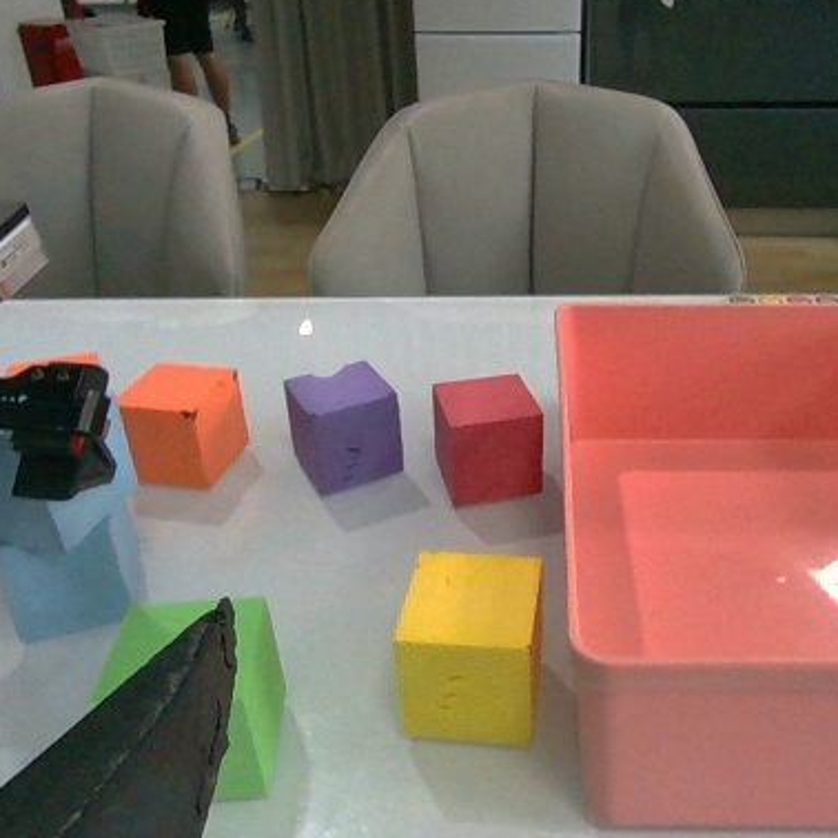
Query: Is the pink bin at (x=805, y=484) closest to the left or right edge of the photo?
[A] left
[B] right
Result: B
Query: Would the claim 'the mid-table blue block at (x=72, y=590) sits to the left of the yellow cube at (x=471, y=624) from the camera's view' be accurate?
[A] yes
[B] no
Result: A
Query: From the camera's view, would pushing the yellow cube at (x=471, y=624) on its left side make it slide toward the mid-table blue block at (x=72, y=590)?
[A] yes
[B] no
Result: B
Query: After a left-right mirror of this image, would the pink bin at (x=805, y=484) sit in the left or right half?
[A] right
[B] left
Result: B
